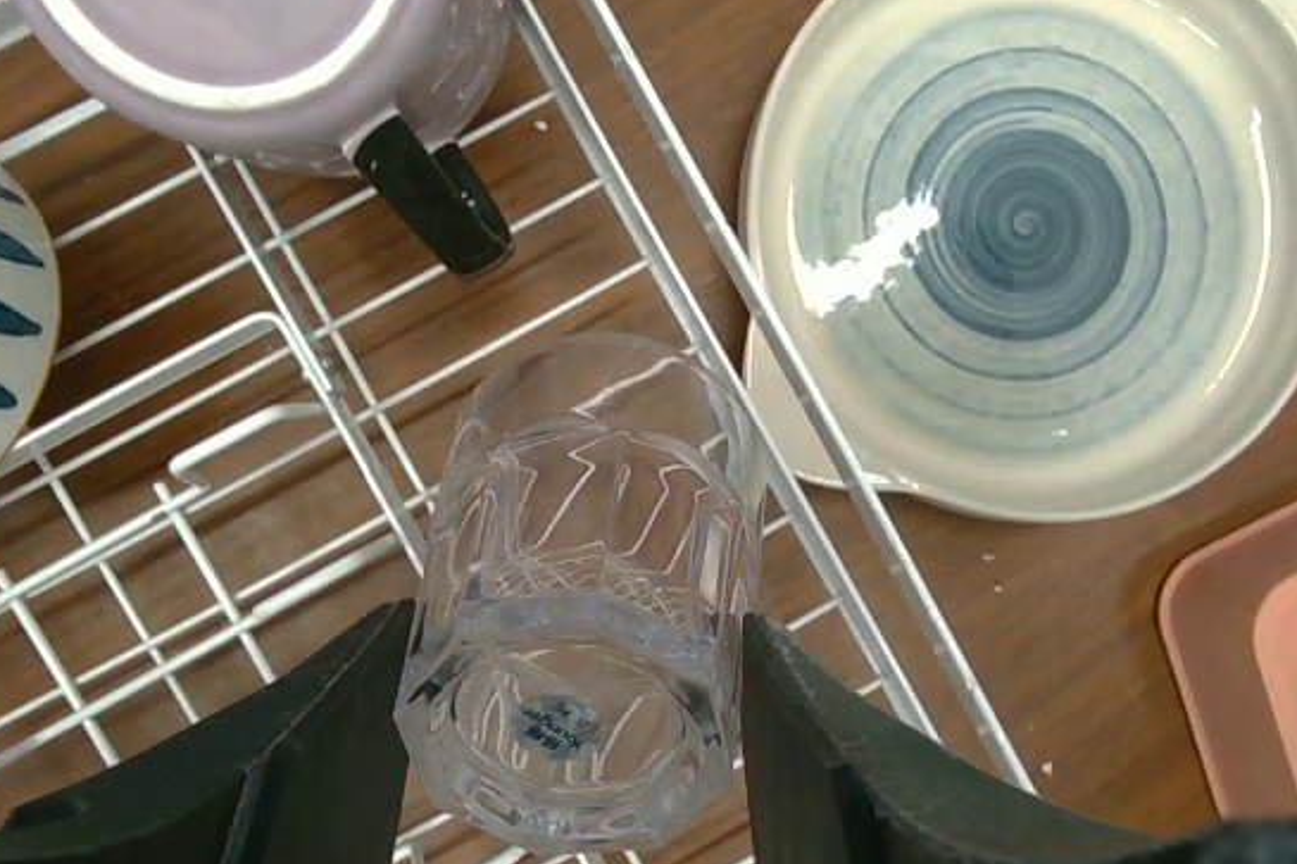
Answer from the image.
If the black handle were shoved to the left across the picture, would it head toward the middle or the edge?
The edge

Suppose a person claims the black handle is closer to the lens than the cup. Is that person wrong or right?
Wrong

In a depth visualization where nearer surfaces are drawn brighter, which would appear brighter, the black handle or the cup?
The cup

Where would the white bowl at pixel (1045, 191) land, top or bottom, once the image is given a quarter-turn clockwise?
Bottom

